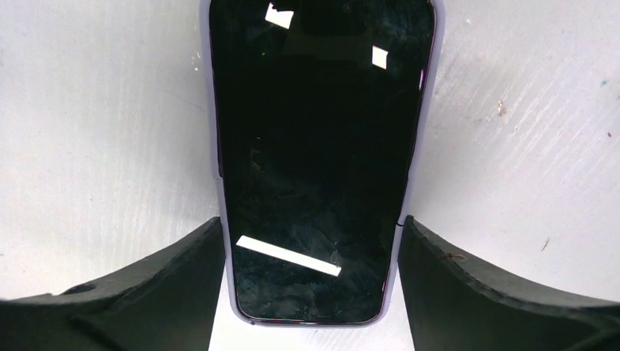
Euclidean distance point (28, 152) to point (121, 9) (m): 0.08
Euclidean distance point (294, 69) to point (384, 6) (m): 0.03
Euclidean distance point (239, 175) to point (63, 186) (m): 0.09
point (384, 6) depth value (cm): 10
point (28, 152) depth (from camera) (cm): 14
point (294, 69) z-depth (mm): 111
